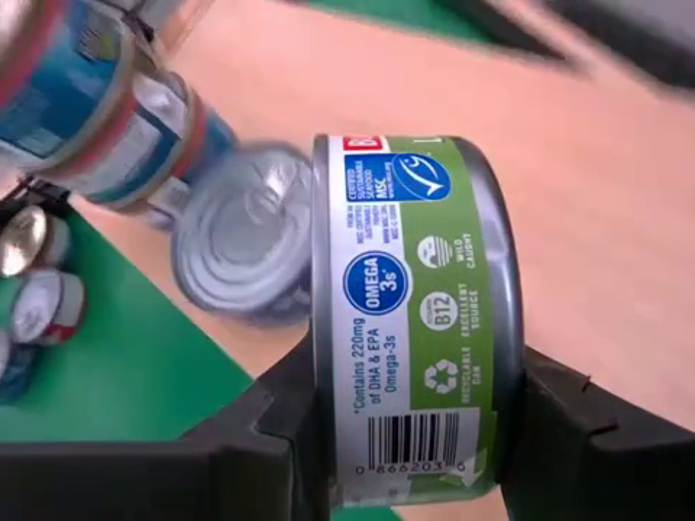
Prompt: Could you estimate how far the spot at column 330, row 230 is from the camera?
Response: Roughly 7.7 cm

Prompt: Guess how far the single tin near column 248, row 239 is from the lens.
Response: Roughly 21.1 cm

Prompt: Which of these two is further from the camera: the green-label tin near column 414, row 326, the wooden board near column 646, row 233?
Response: The wooden board

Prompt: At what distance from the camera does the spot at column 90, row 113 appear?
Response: Roughly 19.8 cm

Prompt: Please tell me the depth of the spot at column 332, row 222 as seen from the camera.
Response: Roughly 7.8 cm

